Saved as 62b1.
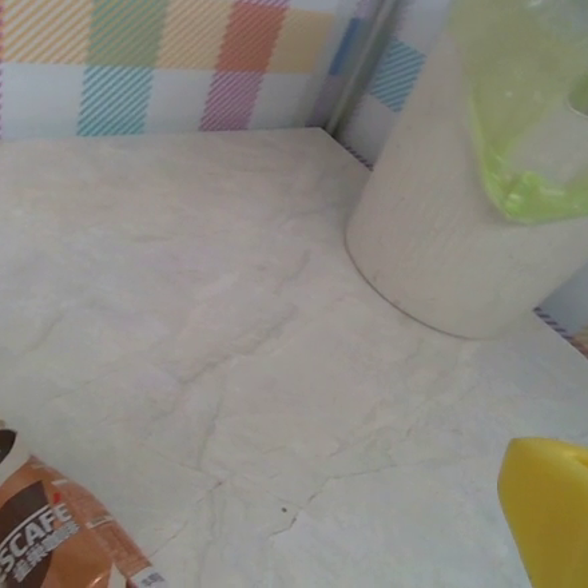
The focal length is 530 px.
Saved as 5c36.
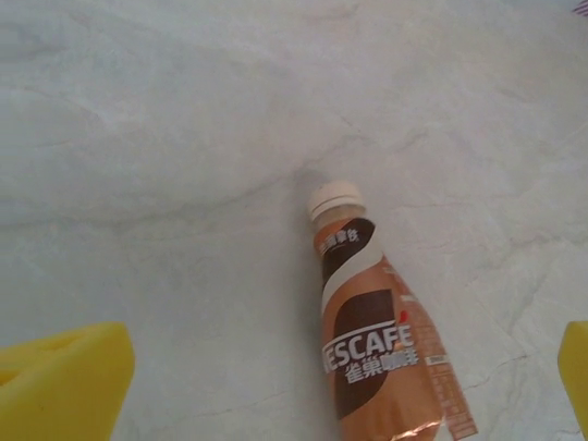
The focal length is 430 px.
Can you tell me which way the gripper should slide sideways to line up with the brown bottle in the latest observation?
right
